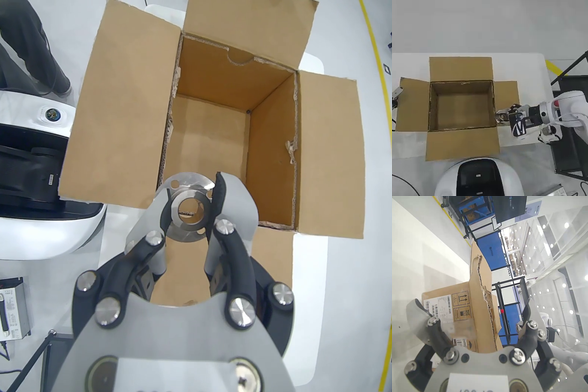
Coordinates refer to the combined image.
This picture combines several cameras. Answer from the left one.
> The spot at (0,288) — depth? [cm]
67.4 cm
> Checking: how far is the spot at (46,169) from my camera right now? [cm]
61.3 cm
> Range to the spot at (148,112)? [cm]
24.5 cm
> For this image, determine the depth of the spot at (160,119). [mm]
253 mm
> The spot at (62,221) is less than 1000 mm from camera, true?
Yes
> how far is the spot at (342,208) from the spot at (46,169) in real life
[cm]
88.0 cm
